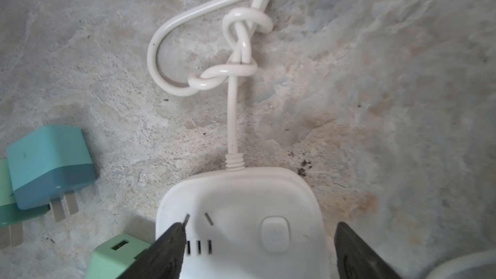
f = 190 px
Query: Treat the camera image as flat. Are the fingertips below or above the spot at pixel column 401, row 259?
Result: Above.
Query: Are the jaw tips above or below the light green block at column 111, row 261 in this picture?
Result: Above.
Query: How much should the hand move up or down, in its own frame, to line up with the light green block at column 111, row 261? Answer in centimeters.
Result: down: 3.7
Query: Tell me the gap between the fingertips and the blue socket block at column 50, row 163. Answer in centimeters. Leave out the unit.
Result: 14.5
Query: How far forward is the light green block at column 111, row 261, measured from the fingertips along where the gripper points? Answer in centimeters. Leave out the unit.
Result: 0.9
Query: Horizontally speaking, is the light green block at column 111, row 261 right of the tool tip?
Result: No.
